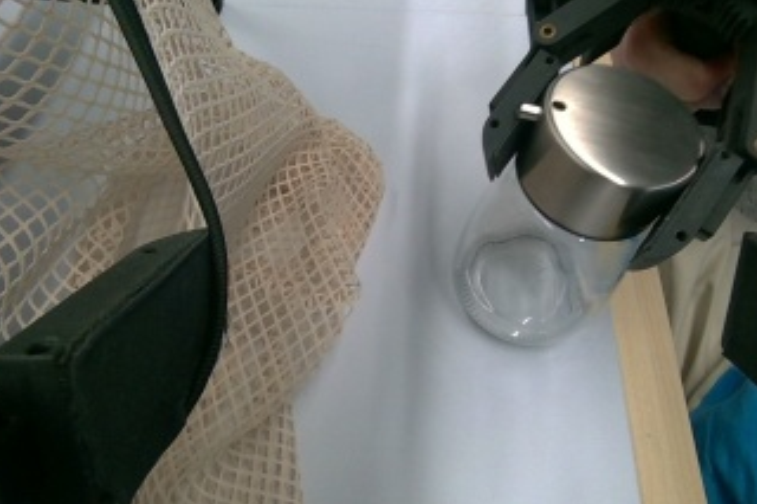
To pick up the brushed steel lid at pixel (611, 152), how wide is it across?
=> Just about 4.5 centimetres.
